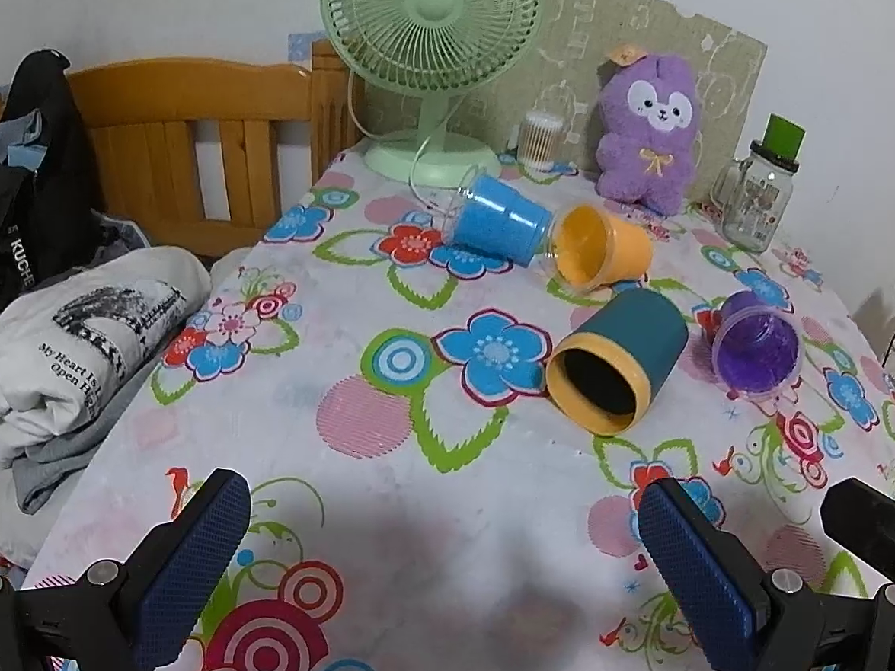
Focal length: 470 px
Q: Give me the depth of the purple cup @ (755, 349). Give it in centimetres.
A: Approx. 34.3 centimetres.
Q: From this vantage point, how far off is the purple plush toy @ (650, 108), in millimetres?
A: Approx. 496 millimetres.
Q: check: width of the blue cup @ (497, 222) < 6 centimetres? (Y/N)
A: N.
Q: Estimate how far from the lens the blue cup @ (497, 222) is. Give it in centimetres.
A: Approx. 38.0 centimetres.
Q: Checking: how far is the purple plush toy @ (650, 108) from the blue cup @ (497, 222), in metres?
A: Approx. 0.311 metres.
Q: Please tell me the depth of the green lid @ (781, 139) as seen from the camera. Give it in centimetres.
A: Approx. 43.1 centimetres.
